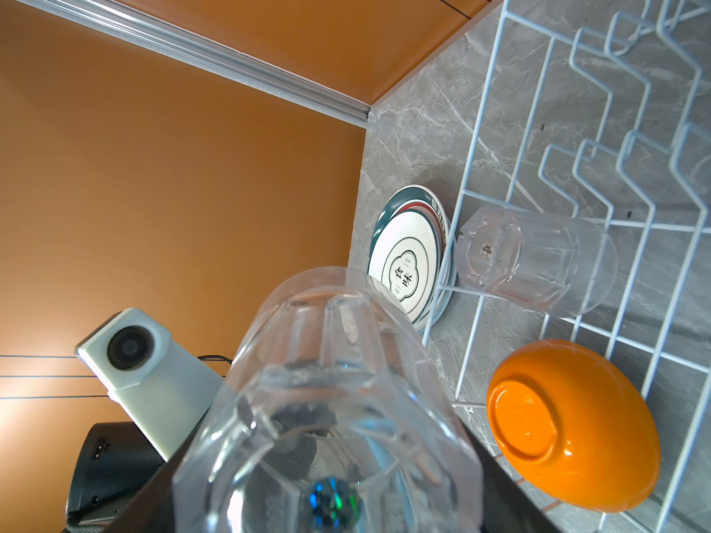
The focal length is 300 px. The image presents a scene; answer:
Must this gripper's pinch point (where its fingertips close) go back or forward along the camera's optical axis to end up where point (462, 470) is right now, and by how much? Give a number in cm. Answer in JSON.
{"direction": "back", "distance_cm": 2.9}

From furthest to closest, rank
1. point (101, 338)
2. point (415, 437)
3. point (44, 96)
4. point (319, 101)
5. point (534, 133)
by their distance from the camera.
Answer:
point (319, 101)
point (44, 96)
point (534, 133)
point (101, 338)
point (415, 437)

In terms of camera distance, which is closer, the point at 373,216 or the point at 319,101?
the point at 373,216

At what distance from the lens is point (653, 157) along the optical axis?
0.854 feet

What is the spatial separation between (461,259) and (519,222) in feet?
0.181

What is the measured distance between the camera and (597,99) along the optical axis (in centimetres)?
29.9

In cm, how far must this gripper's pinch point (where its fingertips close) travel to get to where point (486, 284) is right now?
19.0

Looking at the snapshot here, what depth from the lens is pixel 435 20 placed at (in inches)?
19.88

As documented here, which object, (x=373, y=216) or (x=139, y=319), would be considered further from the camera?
(x=373, y=216)

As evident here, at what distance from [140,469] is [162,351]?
101 mm

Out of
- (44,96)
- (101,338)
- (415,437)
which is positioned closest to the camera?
(415,437)

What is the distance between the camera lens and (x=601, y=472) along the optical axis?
21.1cm

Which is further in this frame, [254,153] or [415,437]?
[254,153]

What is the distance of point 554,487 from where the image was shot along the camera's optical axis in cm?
22.8

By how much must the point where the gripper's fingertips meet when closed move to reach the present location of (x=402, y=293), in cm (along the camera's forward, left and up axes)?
(37.6, -7.9, 0.9)

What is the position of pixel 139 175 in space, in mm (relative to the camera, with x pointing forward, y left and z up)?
(580, 449, 176)

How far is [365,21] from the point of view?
520mm

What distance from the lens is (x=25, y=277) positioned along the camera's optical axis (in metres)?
0.510

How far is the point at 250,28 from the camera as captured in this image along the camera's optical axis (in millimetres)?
558

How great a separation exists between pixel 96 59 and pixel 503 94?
2.394 ft

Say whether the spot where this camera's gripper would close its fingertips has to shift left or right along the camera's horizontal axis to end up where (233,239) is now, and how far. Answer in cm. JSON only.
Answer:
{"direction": "left", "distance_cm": 27.7}

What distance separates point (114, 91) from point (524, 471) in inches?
32.71

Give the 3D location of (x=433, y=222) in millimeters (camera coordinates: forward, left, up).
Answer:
(423, -105, 57)

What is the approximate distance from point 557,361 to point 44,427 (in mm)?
843

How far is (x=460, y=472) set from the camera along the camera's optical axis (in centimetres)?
6.6

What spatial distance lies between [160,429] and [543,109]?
1.425 feet

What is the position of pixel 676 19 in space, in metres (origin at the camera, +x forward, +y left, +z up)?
(0.254, -0.254, 0.184)
